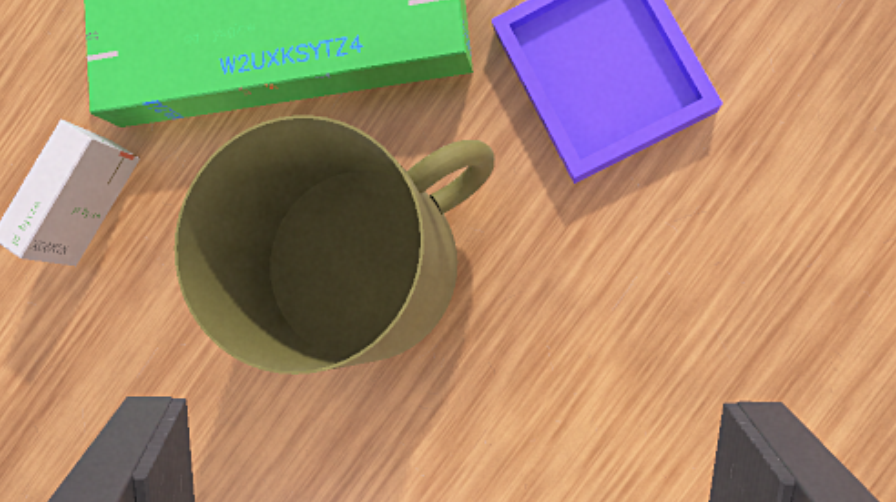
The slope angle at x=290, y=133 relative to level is 89°.
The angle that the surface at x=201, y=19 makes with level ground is 0°.
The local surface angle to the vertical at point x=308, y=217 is 90°.
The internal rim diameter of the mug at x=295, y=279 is 0.090m.
